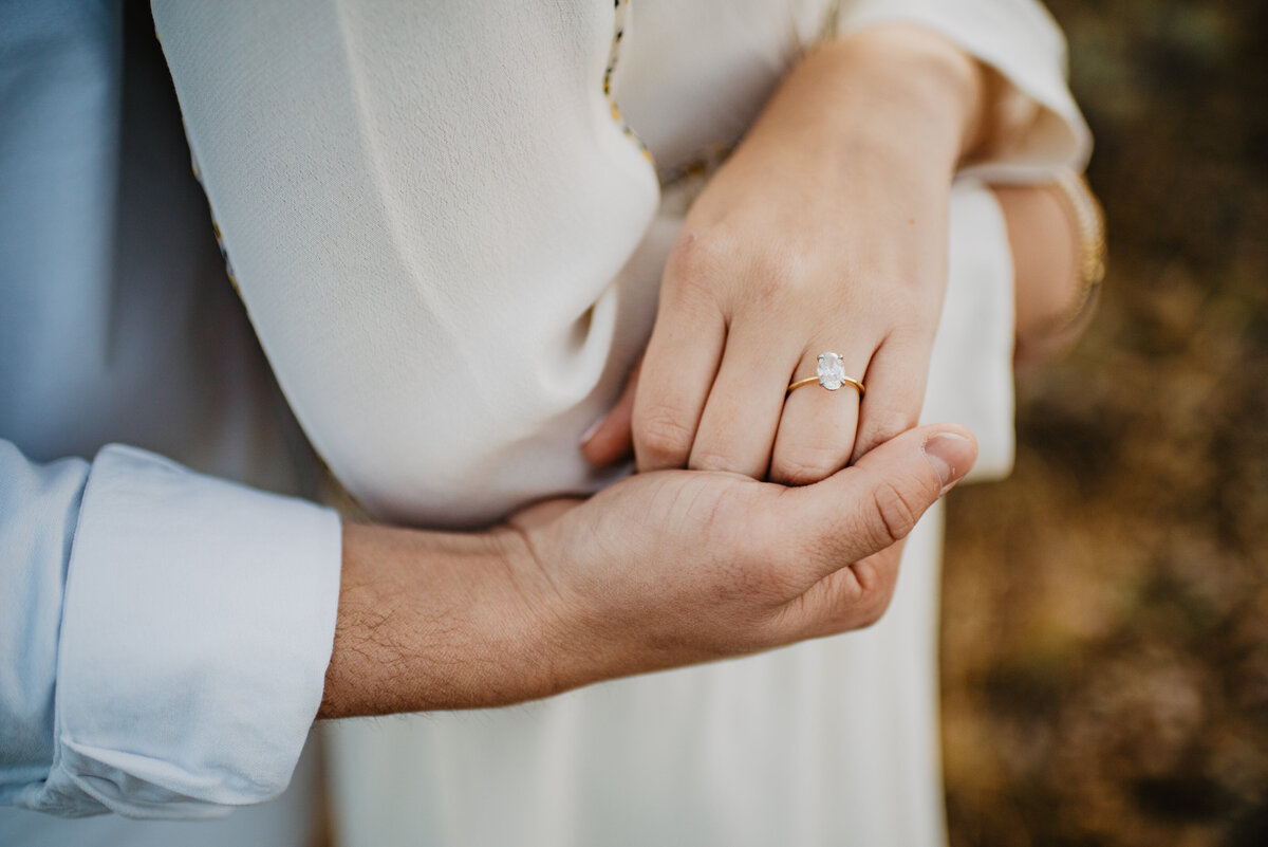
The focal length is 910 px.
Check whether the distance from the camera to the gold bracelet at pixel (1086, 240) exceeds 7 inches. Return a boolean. true
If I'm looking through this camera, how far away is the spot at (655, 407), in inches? 7.1 inches from the camera.
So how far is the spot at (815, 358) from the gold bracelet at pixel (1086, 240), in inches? Estimated: 6.2 inches.
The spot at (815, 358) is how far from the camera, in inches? Estimated at 6.9 inches.
